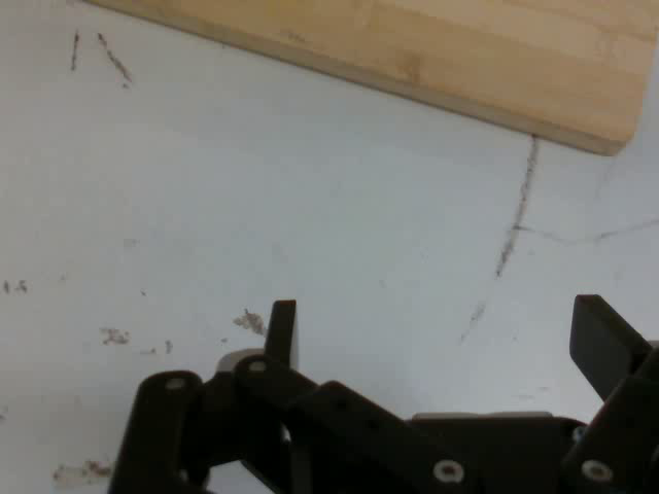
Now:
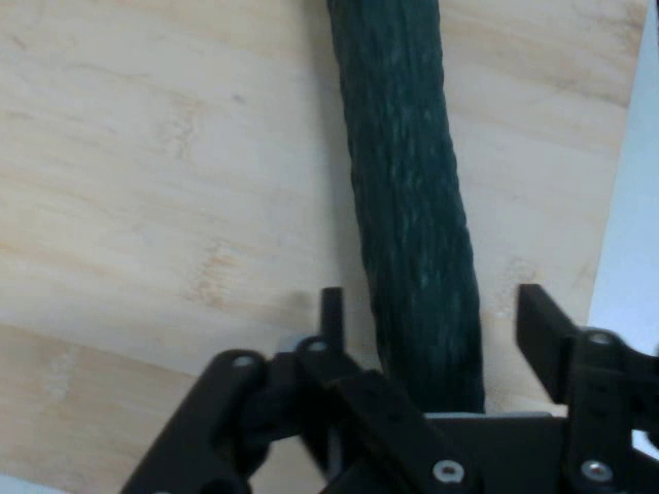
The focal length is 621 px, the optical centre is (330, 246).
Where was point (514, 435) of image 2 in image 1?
on the gripper
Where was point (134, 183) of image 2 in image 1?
out of view
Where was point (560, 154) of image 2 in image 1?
out of view
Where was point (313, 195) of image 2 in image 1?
out of view
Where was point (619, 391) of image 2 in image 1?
on the gripper
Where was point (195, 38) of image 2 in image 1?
out of view
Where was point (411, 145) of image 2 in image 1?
out of view
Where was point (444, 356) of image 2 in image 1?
out of view
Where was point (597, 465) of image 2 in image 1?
on the gripper
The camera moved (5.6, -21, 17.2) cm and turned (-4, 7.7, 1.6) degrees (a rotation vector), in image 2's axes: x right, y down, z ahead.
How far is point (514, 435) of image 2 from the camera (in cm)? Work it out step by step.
Match in image 1: it moves with the camera, so can't triangulate
Estimated depth ≈ 11.3 cm
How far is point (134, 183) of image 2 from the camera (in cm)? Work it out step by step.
Match in image 1: out of view, so can't triangulate
Estimated depth ≈ 22.3 cm
